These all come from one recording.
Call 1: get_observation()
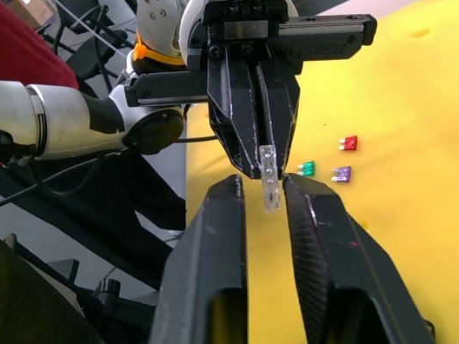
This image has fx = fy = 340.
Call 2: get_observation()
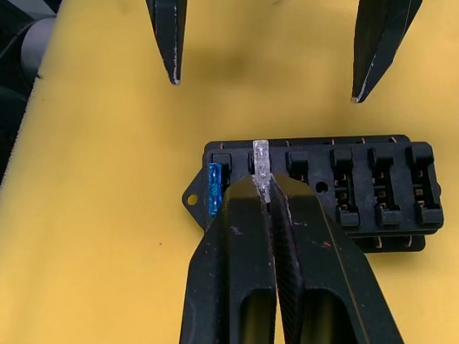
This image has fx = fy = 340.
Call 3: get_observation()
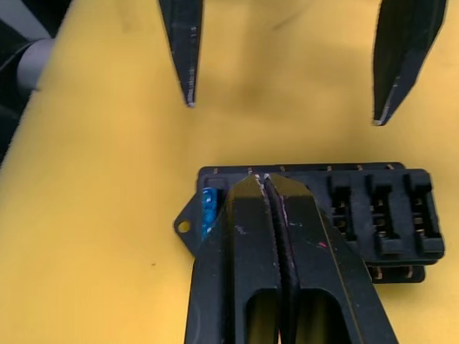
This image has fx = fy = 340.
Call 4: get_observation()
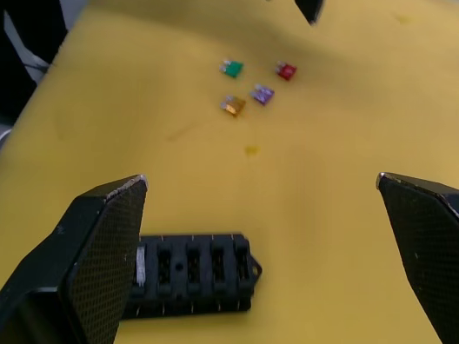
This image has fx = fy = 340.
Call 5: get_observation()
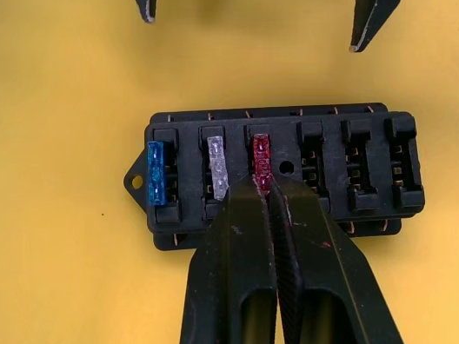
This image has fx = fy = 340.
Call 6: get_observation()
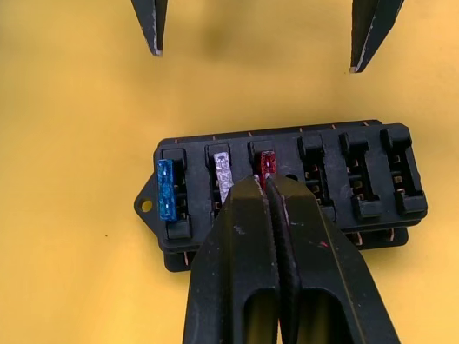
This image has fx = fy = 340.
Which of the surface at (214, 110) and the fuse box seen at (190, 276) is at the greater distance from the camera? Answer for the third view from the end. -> surface at (214, 110)
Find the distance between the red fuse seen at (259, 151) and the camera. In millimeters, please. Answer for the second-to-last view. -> 108
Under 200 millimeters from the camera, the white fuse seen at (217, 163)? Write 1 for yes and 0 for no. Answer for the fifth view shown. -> 1
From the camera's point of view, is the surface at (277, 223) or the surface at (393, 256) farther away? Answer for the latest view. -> surface at (393, 256)
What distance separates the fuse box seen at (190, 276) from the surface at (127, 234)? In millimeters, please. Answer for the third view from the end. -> 124
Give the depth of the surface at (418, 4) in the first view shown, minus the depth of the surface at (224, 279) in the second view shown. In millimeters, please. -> 410
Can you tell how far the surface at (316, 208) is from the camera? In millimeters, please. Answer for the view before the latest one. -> 75
